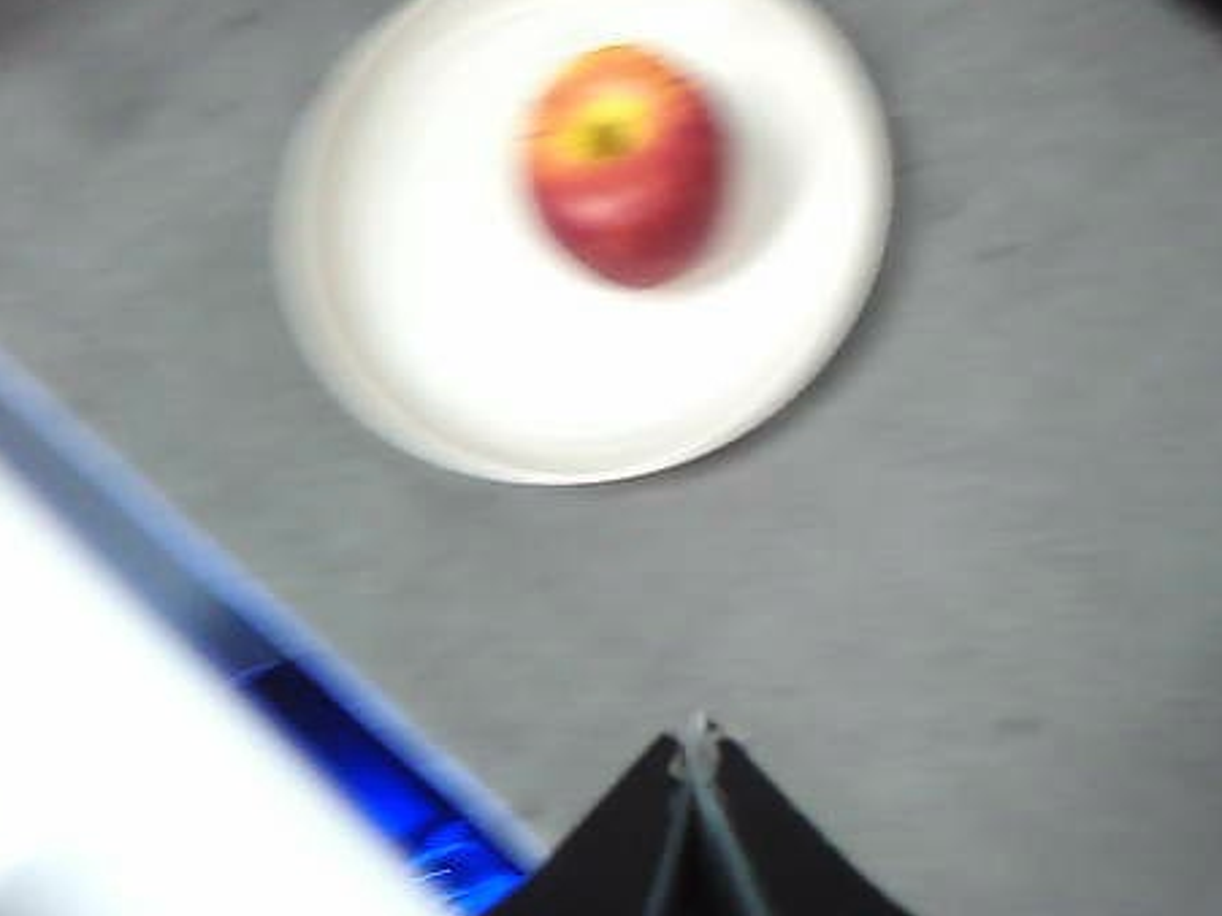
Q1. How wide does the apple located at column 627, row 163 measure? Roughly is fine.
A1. About 67 millimeters.

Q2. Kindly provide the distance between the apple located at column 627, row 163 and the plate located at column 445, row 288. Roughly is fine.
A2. About 93 millimeters.

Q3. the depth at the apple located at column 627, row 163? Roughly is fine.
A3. About 378 millimeters.

